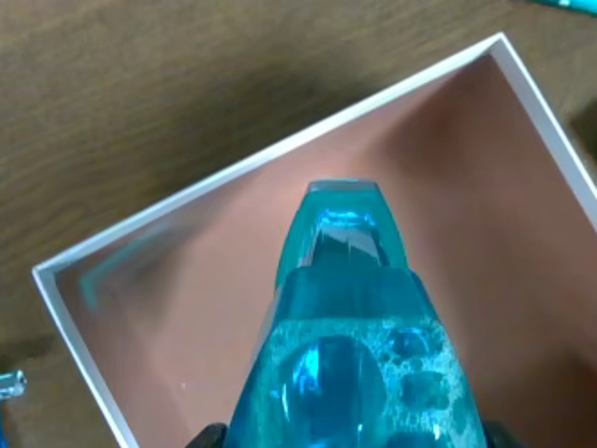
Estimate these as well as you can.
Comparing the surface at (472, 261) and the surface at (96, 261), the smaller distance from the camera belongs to the surface at (96, 261).
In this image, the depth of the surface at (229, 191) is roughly 0.234m.
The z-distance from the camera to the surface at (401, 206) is 0.303m.
